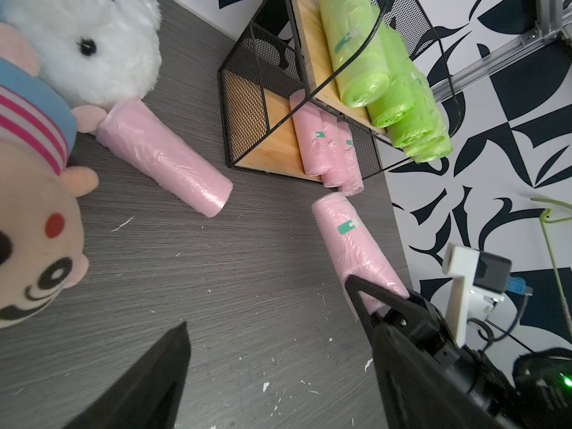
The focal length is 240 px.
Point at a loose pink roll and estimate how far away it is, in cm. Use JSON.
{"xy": [165, 155], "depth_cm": 24.3}
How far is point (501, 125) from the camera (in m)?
0.605
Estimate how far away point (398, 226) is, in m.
0.705
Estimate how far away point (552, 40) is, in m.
0.551
